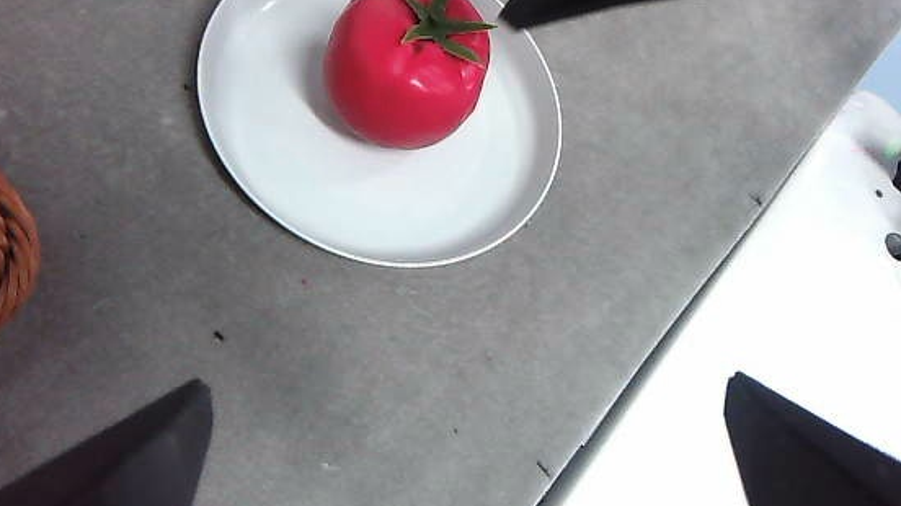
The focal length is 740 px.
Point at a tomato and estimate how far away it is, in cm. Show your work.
Pixel: (407, 66)
Edge pixels: (325, 60), (488, 60)
Apparent span = 488 − 325 = 163 px
Actual span ≈ 7.6 cm
Depth = focal length × actual span / apparent span = 740 × 7.6 / 163 = 34.5 cm
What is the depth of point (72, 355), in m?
0.30
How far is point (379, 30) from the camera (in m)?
0.33
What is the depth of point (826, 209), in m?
0.47
